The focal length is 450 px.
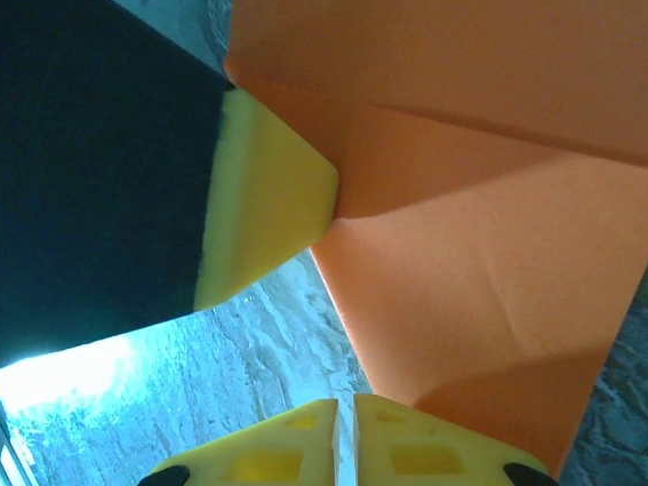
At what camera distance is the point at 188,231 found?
0.068m

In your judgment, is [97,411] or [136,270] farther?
[97,411]

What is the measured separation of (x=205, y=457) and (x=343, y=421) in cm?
2.8

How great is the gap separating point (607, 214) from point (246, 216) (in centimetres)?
5.7

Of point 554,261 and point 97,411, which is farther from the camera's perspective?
point 97,411

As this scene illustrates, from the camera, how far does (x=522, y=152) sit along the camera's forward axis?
0.075 metres

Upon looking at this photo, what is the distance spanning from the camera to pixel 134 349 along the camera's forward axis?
0.164m

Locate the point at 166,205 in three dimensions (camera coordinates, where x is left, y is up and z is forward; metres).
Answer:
(0.023, 0.005, 0.066)

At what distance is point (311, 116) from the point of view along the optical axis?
0.332 feet

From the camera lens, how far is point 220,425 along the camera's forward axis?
14.0 centimetres

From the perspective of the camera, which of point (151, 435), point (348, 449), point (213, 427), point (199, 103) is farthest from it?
point (151, 435)

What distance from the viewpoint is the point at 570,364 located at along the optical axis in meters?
0.074

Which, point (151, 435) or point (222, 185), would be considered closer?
point (222, 185)

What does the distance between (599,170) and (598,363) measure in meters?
0.032

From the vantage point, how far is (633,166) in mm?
66

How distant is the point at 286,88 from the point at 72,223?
60mm

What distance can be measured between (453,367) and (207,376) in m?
0.083

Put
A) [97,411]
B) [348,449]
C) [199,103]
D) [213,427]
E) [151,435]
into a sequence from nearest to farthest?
[199,103]
[348,449]
[213,427]
[151,435]
[97,411]

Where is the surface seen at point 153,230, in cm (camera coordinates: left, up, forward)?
(2.5, 0.2, 6.6)

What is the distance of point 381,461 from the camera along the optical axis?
0.210 ft

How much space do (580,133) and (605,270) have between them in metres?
0.022

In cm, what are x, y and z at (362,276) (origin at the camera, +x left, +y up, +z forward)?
(-0.9, -0.7, 9.7)

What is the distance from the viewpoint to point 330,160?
99 mm
